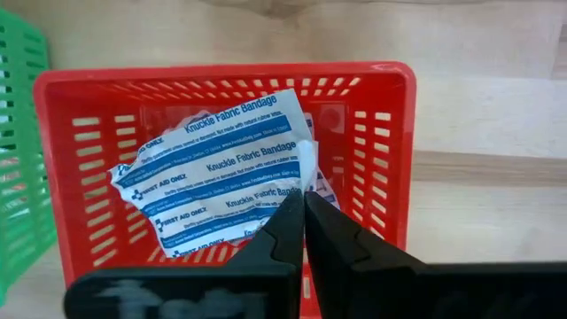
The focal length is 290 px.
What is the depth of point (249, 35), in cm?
16.5
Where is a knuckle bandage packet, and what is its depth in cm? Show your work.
Position in the image: (209, 180)
Edges: (147, 217), (308, 128)
Size in the image = √((308 − 147)² + (217 − 128)²) = 184 px
Real size ≈ 9.1 cm
Depth = focal length × real size / size in the image = 290 × 9.1 / 184 = 14.3 cm
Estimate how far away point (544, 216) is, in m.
0.175
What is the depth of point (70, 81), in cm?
11.9
